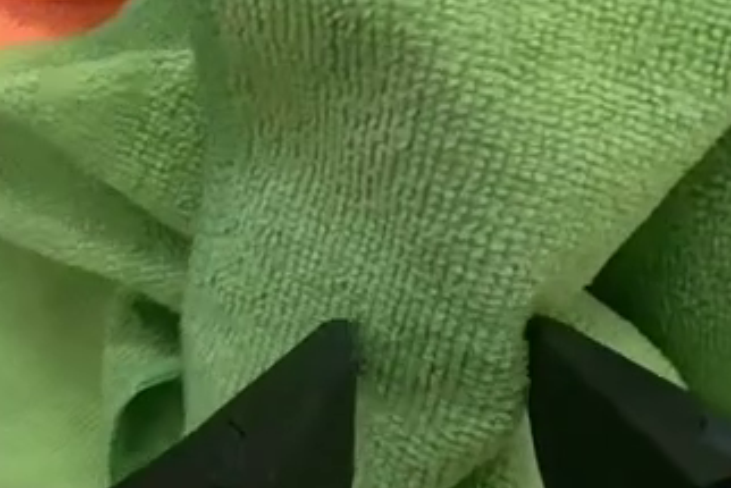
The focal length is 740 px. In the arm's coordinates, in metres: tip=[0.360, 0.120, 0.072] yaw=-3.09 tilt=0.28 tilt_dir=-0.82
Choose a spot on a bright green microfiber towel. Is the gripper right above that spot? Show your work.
Bright green microfiber towel: at (550, 87)
Spot straight below the gripper: (450, 349)
Error right in the image ≈ 0.013 m
Error up in the image ≈ 0.038 m
Image right, in the arm's axes = (cos(yaw), sin(yaw)) = (cos(-3.09), sin(-3.09)) = (-0.999, -0.052)
Image up, in the arm's axes = (-sin(yaw), cos(yaw)) = (0.052, -0.999)
Move = error right * image right + error up * image up = 0.013 * (-0.999, -0.052) + 0.038 * (0.052, -0.999) = (-0.011, -0.039) m
Goal = tip + move = (0.360, 0.120) + (-0.011, -0.039) = (0.349, 0.081) m
Length of the move = sqrt((-0.011)^2 + (-0.039)^2) = 0.041 m
Lined up (within 0.02 m)? 0.041 >= 0.02, so no
